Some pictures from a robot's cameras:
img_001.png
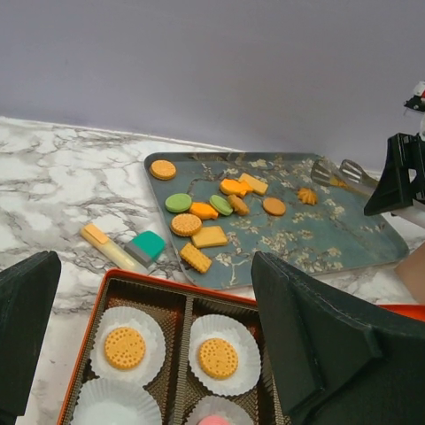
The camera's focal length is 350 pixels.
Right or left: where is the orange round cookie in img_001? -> left
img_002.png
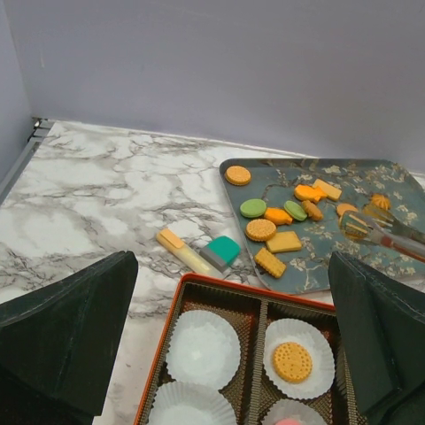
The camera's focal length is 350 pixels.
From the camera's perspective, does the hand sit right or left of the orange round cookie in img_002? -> left
